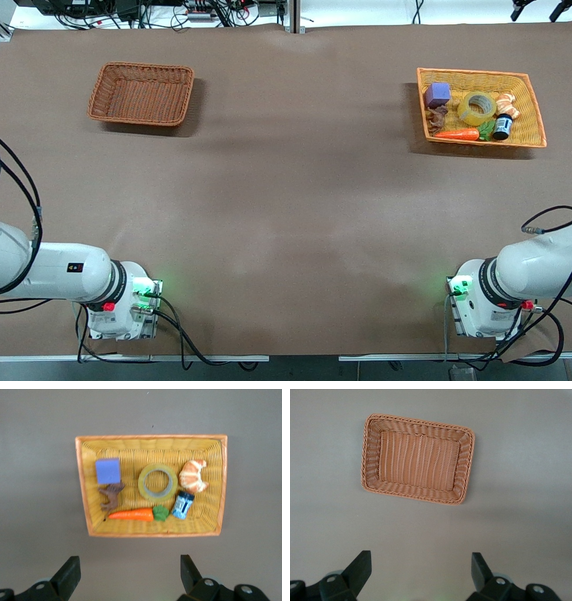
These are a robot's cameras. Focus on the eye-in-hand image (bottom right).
Query: The empty brown wicker basket near x=418, y=421 length? Tell me briefly.
Result: My estimate is 34.6 centimeters.
Query: i wonder if the empty brown wicker basket near x=418, y=421 is wider than 40 centimeters
Yes or no?
Result: no
Query: what depth is the empty brown wicker basket near x=418, y=421 at
Tell me briefly.
Result: Somewhere near 52.0 centimeters.
